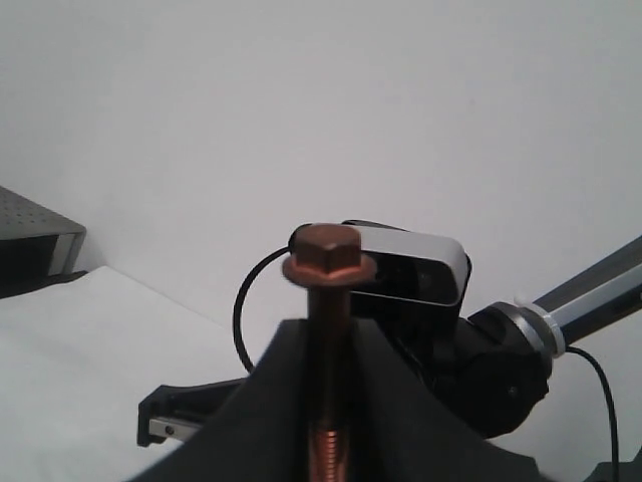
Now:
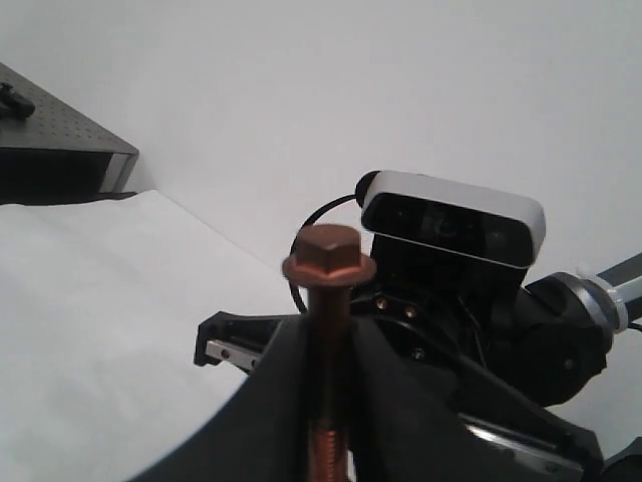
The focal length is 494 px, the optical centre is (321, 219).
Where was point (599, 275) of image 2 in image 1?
[535, 302]
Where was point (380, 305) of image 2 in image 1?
hidden
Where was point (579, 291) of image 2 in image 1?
[516, 319]
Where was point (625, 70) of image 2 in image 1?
[538, 103]
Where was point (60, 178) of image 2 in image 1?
[4, 268]
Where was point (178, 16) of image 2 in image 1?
[113, 94]
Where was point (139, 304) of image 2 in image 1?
[93, 391]
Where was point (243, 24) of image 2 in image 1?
[178, 95]
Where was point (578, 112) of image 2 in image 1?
[502, 146]
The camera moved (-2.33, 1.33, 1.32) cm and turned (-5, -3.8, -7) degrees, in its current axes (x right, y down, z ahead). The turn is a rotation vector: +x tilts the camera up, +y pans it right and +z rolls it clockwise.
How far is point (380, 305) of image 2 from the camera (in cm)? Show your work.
In image 1: hidden, so can't triangulate
Estimated depth ≈ 20.5 cm
